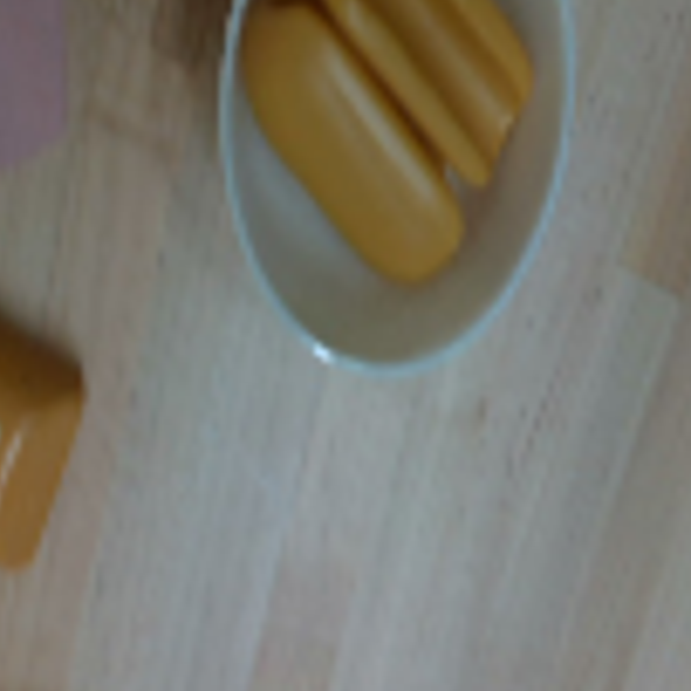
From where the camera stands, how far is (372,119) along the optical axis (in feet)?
0.844

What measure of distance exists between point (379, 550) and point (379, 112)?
0.143 m

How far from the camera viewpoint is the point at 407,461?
33.5 centimetres

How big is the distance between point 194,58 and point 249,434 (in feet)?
0.347

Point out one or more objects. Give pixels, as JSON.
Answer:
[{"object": "bowl", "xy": [550, 208]}]

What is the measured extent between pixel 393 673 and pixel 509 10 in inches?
8.06

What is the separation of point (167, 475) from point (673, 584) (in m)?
0.219

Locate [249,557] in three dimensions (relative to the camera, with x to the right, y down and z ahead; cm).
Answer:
(-3.8, 6.2, 33.2)

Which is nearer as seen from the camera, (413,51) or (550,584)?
(413,51)

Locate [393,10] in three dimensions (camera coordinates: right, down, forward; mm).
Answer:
(15, -77, 258)

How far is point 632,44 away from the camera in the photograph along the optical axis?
309mm

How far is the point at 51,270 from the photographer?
289 mm

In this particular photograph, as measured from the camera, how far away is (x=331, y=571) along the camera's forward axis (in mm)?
340

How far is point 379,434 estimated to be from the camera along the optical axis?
1.080 feet

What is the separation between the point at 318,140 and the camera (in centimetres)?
25.8

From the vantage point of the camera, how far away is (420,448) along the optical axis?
13.15 inches
